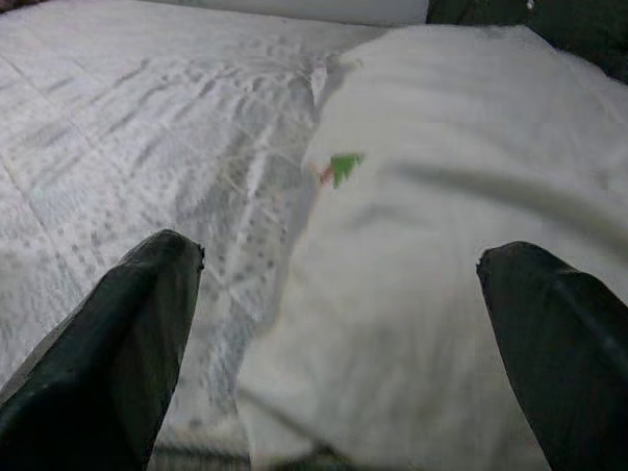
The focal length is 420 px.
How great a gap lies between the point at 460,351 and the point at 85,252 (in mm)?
327

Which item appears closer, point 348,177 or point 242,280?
point 348,177

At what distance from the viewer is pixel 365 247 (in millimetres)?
244

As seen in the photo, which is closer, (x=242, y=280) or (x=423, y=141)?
(x=423, y=141)

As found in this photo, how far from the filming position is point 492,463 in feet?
0.707

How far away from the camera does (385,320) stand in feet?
0.725

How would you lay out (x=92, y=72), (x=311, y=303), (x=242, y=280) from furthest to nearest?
(x=92, y=72), (x=242, y=280), (x=311, y=303)

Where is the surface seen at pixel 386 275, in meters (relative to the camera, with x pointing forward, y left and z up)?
(0.229, -0.039, -0.021)

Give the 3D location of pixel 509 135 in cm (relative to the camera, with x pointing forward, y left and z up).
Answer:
(26.2, -11.9, 6.0)

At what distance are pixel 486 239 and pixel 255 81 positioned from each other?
696mm

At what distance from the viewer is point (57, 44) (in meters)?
0.883

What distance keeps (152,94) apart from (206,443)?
0.616 meters

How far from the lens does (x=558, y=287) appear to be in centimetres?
7.5

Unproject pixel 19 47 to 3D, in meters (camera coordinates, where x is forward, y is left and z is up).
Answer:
(0.843, 0.581, 0.371)

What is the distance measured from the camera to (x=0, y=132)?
54.8 cm

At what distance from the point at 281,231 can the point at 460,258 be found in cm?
25.0

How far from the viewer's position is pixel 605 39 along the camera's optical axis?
1.615 ft

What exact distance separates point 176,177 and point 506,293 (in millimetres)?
464

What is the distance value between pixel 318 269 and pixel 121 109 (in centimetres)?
53.2

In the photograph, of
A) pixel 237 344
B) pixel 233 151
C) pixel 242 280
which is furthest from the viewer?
pixel 233 151

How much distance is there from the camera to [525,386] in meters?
0.084

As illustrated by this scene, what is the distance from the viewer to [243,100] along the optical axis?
0.730 m
